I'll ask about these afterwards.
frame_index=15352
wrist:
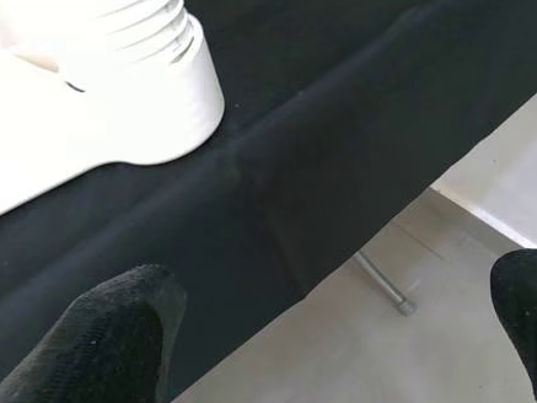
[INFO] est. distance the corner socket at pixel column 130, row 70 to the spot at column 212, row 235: 10 cm
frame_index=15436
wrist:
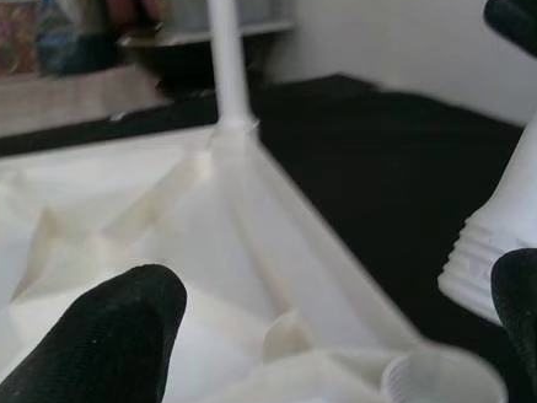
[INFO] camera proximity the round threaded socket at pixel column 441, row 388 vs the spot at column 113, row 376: The spot at column 113, row 376
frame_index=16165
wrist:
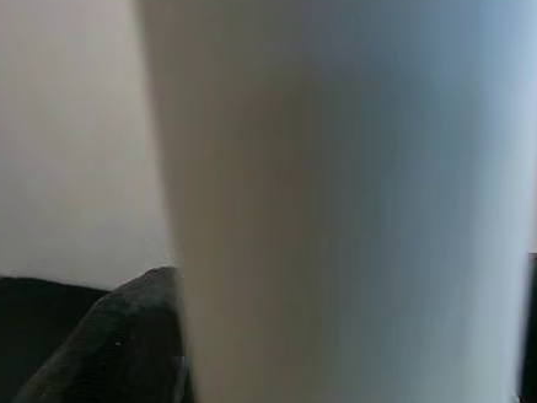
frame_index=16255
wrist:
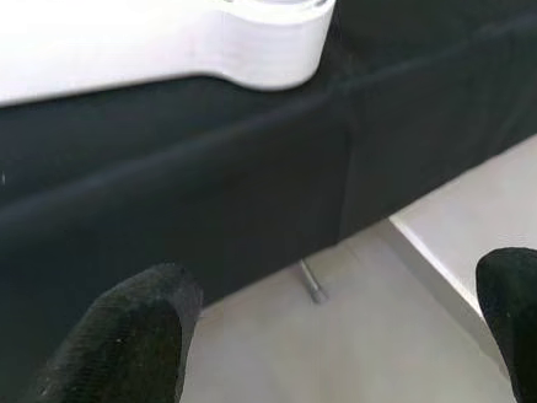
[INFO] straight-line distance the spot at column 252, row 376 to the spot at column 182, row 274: 81 cm
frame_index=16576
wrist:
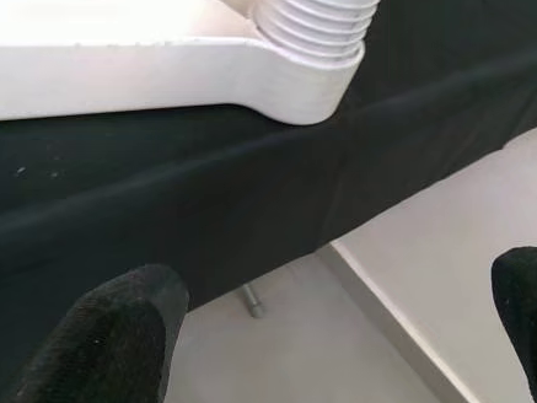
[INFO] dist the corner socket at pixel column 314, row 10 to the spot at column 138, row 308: 18 cm
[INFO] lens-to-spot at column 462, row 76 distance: 35 cm
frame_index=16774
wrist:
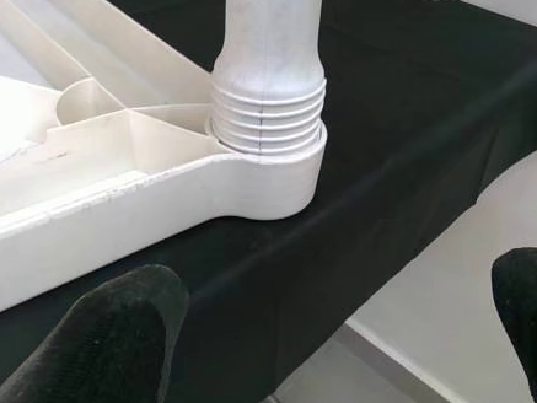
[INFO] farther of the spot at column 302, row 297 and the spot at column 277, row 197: The spot at column 302, row 297
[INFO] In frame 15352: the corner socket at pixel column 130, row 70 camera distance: 20 cm
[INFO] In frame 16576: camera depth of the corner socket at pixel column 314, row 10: 23 cm
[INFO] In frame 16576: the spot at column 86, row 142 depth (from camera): 23 cm
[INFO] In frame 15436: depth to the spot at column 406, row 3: 80 cm
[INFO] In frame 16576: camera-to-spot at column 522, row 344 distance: 9 cm
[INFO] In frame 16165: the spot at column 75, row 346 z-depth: 7 cm
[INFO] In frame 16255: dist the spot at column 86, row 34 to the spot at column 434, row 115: 20 cm
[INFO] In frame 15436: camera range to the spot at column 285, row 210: 42 cm
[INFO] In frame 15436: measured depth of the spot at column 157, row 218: 46 cm
